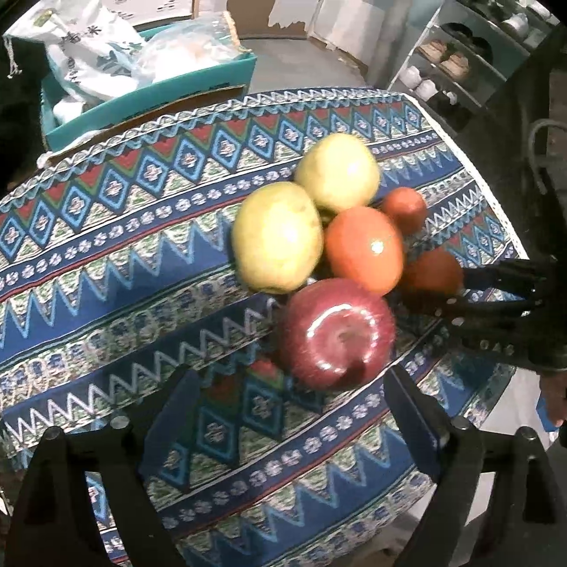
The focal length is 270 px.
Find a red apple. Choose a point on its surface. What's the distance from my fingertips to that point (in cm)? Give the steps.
Where the fingertips would meet: at (288, 364), depth ≈ 13.1 cm
Red apple: at (337, 334), depth ≈ 13.7 cm
Ahead = object depth - fingertip depth = 13.7 - 13.1 = 0.6 cm
Right of the fingertips ≈ 2.5 cm
Down from the fingertips ≈ -1.4 cm
Distance = √(ahead² + right² + down²) = √(0.6² + 2.5² + (-1.4)²) = 2.9 cm
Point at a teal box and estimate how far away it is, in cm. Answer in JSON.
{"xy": [151, 100], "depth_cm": 26.7}
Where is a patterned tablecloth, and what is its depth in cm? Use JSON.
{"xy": [117, 271], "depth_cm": 16.5}
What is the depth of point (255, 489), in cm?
14.2
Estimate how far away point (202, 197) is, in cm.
20.2
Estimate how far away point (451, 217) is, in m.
0.269
